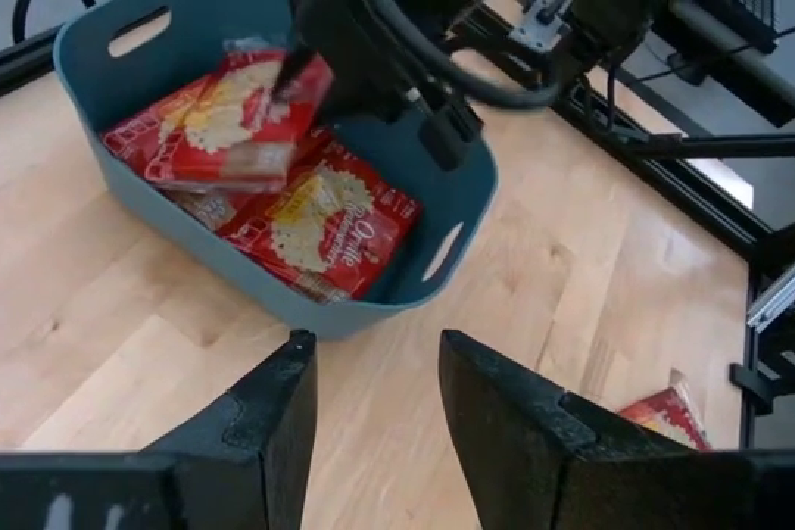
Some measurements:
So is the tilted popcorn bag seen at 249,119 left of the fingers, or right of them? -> left
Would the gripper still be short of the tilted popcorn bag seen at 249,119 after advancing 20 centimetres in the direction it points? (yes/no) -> yes
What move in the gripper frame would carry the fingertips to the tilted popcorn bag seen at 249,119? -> left: 7.1 centimetres, up: 4.1 centimetres, forward: 23.9 centimetres
